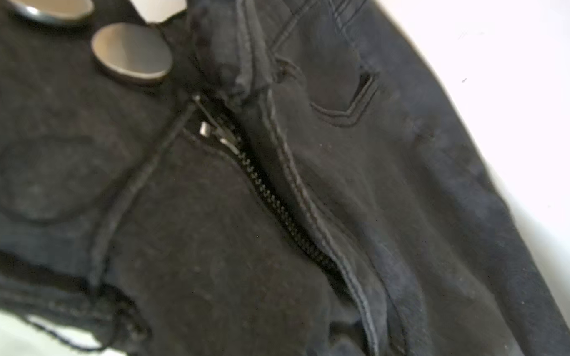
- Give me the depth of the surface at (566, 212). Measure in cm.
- 24.8cm
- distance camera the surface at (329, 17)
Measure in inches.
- 7.7in
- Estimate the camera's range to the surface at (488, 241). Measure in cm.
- 23.9cm
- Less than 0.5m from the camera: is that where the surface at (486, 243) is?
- Yes
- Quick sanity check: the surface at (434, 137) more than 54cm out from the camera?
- No
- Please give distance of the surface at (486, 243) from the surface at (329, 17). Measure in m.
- 0.208m
